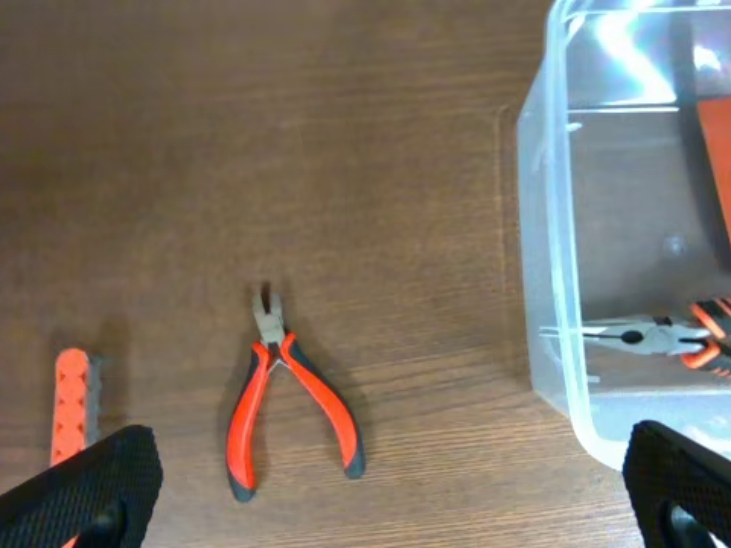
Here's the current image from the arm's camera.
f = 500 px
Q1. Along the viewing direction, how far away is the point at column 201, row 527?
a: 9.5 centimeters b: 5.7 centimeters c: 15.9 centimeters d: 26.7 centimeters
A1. d: 26.7 centimeters

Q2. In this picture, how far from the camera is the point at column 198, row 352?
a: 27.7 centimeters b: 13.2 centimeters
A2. a: 27.7 centimeters

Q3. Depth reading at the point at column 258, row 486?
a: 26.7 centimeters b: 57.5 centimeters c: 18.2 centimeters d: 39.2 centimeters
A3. a: 26.7 centimeters

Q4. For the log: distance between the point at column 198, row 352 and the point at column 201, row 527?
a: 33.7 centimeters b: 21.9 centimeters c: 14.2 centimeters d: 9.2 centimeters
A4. d: 9.2 centimeters

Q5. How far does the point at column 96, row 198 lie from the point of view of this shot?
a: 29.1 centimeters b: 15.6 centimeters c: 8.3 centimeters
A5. a: 29.1 centimeters

